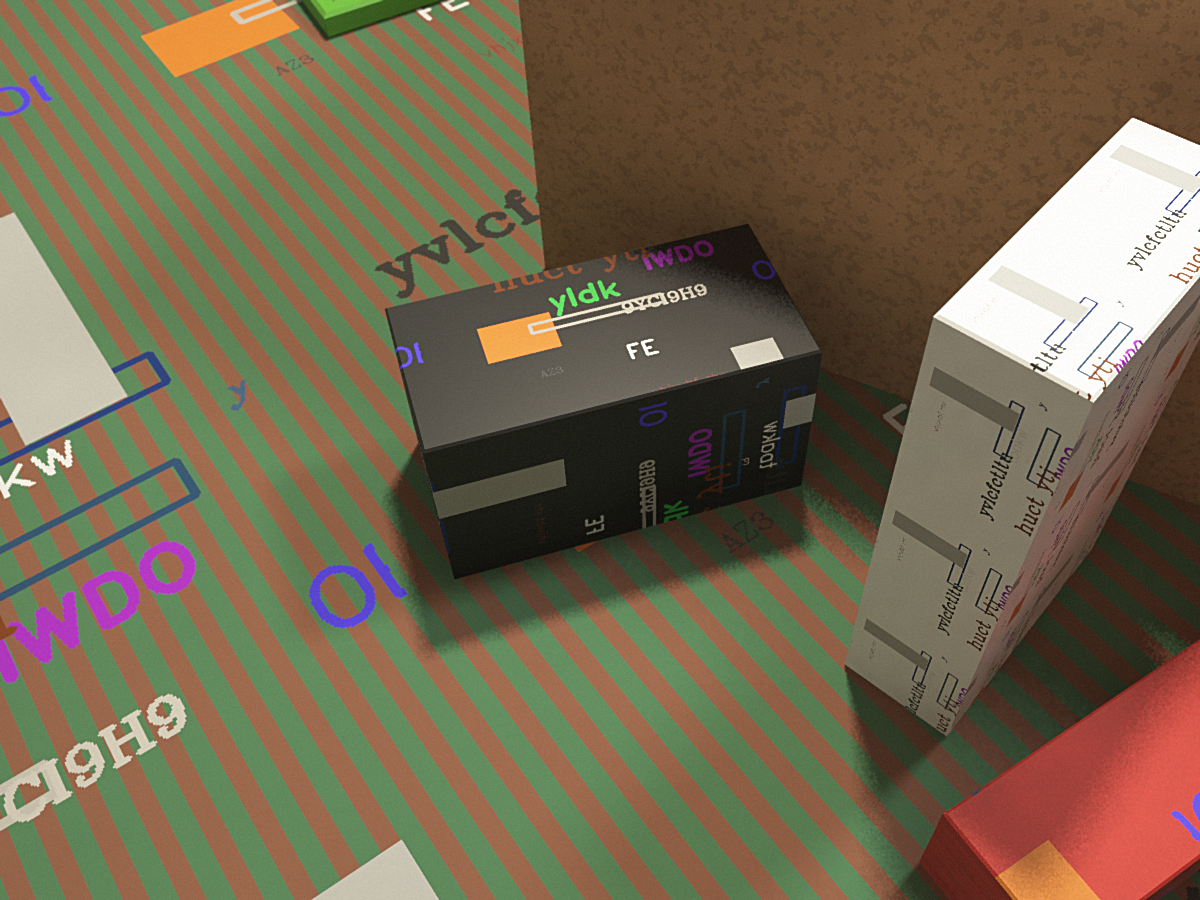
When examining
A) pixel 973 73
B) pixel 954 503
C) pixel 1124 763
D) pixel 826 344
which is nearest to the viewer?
pixel 954 503

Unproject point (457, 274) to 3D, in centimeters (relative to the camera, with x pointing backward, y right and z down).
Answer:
(-50.1, -6.0, -7.3)

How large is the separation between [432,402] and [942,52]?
7.09 inches

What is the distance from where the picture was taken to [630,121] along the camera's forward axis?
42.0 centimetres

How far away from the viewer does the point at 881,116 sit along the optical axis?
1.205 feet

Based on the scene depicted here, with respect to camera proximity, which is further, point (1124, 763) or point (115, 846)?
point (115, 846)

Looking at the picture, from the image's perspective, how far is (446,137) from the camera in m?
0.56

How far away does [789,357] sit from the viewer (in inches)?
14.57

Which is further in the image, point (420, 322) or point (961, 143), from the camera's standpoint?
point (420, 322)

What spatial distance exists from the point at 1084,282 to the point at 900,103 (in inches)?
4.73

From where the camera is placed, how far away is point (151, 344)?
19.01 inches

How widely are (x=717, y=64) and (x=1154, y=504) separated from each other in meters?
0.21

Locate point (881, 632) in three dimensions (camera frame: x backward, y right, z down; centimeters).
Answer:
(-35.5, 8.3, 5.4)

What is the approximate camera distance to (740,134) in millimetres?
400

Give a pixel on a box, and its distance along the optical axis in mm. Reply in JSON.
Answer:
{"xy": [606, 396], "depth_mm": 363}

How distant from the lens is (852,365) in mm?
452

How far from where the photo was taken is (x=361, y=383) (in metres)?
0.47

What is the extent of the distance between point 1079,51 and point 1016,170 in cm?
4.3
